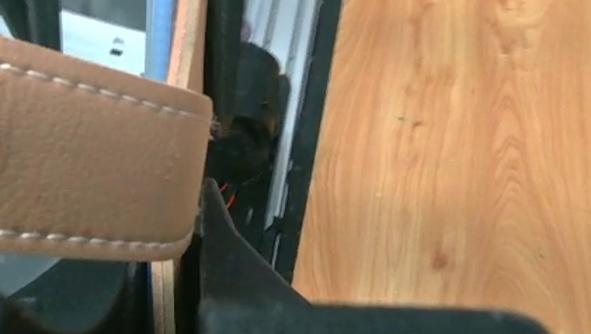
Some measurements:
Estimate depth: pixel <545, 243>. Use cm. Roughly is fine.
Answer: 52 cm
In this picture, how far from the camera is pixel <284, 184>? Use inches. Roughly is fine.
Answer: 22 in
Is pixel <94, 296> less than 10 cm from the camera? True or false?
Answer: True
